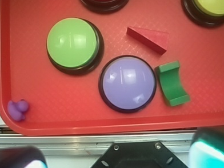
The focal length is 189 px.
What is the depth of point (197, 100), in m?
0.29
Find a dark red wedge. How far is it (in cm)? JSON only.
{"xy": [149, 39], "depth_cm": 27.3}
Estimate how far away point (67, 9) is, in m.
0.30
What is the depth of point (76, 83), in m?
0.29
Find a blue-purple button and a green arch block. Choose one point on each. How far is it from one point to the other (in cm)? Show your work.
Blue-purple button: at (128, 82), depth ≈ 26.3 cm
Green arch block: at (171, 84), depth ≈ 28.5 cm
Offset in the image plane ≈ 6.6 cm
Depth offset = 28.5 − 26.3 = 2.2 cm
Total distance = √(offset in the image plane² + depth offset²) = √(6.6² + 2.2²) = 7.0 cm
